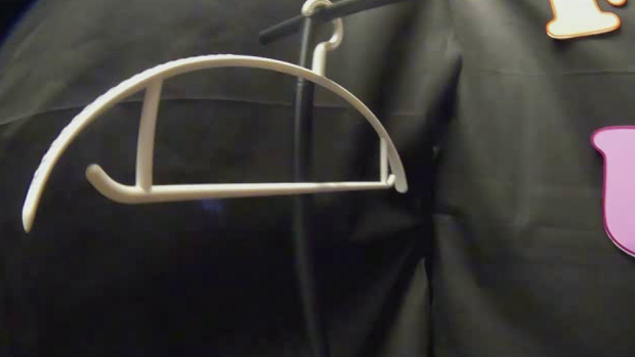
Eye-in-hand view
How do the surface at column 160, row 318 and the surface at column 227, row 333 compare, which is closer to the camera?
Answer:
the surface at column 160, row 318
How far into the scene is the surface at column 507, row 247, counting from the camera, in centimeters?
Answer:
54.9 centimeters
How far away does the surface at column 454, row 53 sit from the point where this was shot, in centimeters?
Answer:
69.9 centimeters
What distance is the surface at column 412, row 188 from the camera at, in centimeters?
Answer:
65.0 centimeters
Work out how far the surface at column 440, row 10 is from the camera's viewpoint. In centimeters, please.
Answer:
72.2 centimeters
I need the actual distance from the surface at column 440, row 10 to the surface at column 454, row 53, not the on-screen one. In centimeters, please.
Answer:
16.4 centimeters
how far is the surface at column 507, row 247 from the surface at column 412, row 188 in real life
In centimeters, please.
Answer:
23.9 centimeters
Camera-to-surface at column 280, row 136 range, in centimeters?
Answer:
42.2 centimeters
